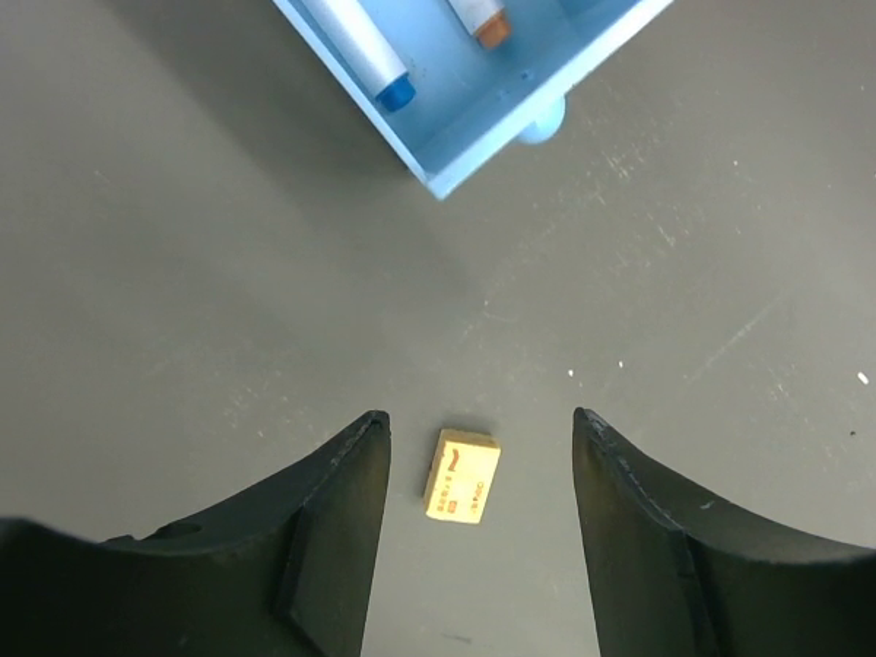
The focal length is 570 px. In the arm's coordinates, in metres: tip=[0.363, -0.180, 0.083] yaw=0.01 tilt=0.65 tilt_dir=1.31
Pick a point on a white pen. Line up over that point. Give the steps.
White pen: at (358, 40)
Where the gripper would land: (444, 360)
Offset right in the picture ≈ -0.025 m
Offset up in the picture ≈ 0.102 m
Picture right, in the arm's axes = (cos(yaw), sin(yaw)) = (cos(0.01), sin(0.01)) = (1.000, 0.010)
Picture up, in the arm's axes = (-sin(yaw), cos(yaw)) = (-0.010, 1.000)
Move = offset right · picture right + offset up · picture up = -0.025 · (1.000, 0.010) + 0.102 · (-0.010, 1.000) = (-0.026, 0.102) m
Target = tip + move = (0.363, -0.180) + (-0.026, 0.102) = (0.337, -0.078) m
Length of the move = √((-0.026)² + 0.102²) = 0.105 m
Lined up already (within 0.02 m)? 0.105 ≥ 0.02, so no
